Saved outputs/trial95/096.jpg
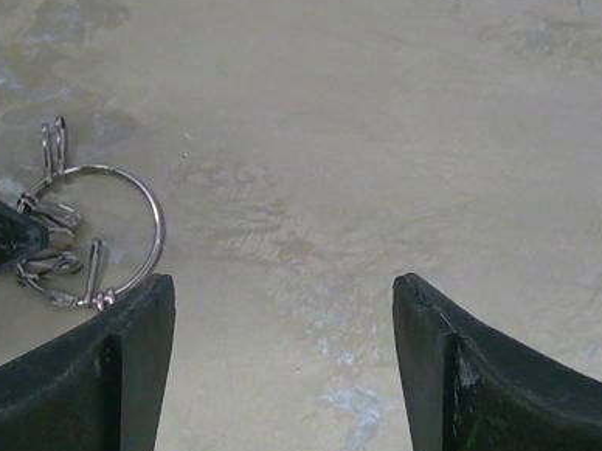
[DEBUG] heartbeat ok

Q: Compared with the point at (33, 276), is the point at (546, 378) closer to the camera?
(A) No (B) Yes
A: B
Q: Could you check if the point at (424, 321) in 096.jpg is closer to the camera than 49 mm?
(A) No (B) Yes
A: A
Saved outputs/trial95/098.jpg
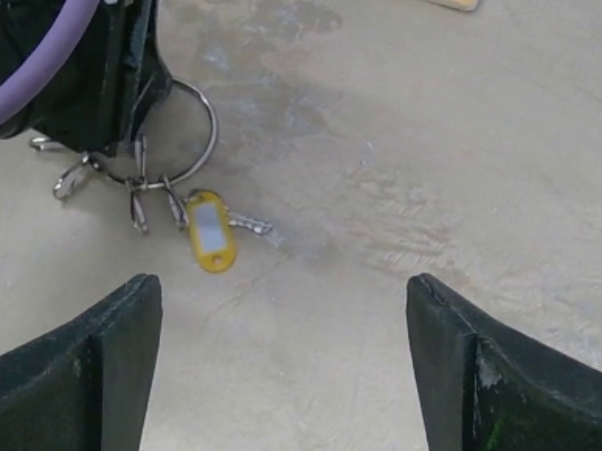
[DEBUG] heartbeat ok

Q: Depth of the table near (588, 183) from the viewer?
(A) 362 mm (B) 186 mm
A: A
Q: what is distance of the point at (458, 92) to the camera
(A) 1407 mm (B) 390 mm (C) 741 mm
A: B
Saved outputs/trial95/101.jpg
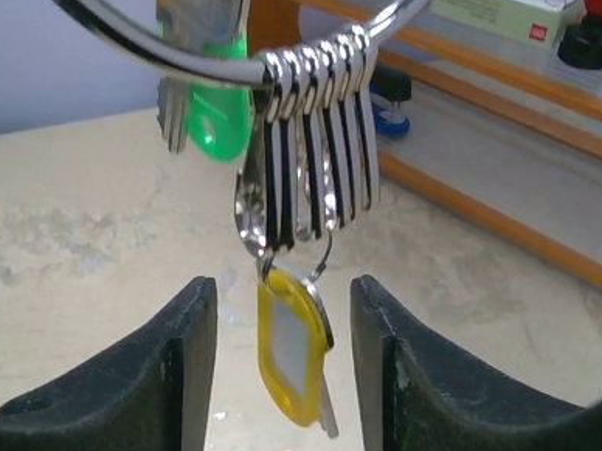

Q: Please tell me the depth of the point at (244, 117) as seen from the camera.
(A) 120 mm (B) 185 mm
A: A
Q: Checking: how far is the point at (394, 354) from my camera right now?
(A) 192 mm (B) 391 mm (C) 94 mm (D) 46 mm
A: C
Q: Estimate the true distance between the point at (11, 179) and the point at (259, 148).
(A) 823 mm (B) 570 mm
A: B
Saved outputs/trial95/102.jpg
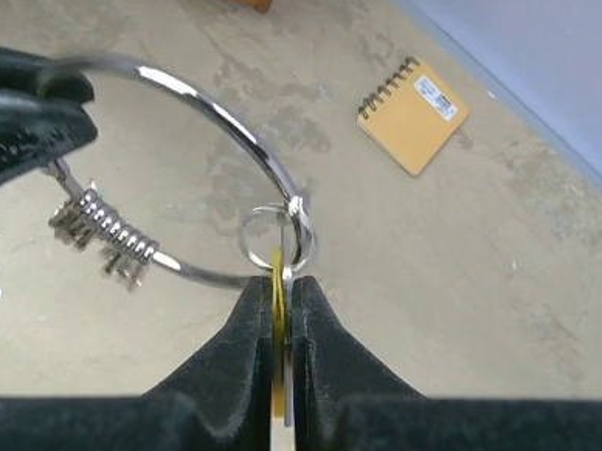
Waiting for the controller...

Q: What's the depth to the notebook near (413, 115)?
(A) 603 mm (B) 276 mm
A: A
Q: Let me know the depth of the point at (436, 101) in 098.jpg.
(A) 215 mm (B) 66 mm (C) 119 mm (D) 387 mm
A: D
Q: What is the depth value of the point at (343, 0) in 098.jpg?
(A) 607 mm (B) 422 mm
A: B
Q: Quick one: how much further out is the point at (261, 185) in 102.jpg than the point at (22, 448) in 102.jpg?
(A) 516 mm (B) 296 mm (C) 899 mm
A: A
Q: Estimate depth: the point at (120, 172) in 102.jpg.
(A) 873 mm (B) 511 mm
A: B
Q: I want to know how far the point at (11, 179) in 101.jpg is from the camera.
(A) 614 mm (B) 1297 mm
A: A
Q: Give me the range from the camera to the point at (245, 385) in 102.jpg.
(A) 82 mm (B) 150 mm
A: A
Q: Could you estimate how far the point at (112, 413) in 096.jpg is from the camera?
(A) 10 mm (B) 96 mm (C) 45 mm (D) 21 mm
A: B
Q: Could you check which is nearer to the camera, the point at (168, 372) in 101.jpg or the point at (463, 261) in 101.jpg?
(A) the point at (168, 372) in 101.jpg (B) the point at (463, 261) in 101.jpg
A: A
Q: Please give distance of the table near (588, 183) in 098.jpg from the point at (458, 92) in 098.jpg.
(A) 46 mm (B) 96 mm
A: B
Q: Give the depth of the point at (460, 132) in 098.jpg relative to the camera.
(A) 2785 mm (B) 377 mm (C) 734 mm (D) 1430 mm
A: B
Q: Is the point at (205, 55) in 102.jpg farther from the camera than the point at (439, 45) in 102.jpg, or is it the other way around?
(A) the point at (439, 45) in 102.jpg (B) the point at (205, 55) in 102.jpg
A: A
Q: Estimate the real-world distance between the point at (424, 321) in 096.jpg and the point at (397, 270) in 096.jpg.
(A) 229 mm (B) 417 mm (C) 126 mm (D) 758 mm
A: A
